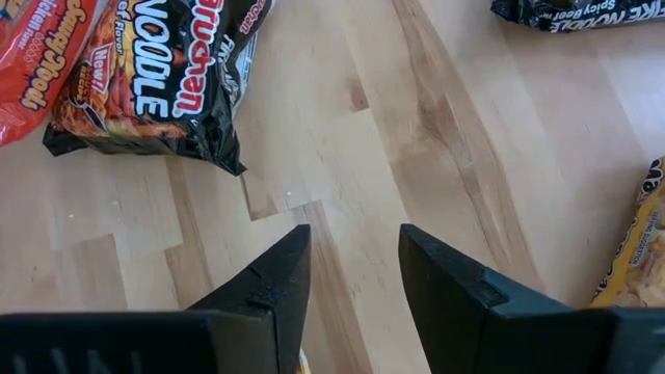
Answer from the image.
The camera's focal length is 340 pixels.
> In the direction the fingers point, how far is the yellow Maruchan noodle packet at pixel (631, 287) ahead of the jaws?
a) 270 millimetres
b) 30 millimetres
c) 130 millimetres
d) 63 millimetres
b)
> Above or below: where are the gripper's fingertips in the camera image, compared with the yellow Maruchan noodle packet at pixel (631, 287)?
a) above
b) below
a)
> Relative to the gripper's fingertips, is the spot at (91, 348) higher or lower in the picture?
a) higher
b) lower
b)
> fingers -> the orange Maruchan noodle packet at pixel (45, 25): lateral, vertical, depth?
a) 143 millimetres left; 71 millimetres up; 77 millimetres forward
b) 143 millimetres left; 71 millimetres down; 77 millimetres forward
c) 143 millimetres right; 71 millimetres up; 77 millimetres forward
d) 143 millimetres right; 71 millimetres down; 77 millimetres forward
a)
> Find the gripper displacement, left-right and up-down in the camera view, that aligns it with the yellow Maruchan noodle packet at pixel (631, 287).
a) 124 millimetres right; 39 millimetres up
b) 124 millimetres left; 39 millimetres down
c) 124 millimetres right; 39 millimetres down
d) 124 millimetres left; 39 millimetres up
c)
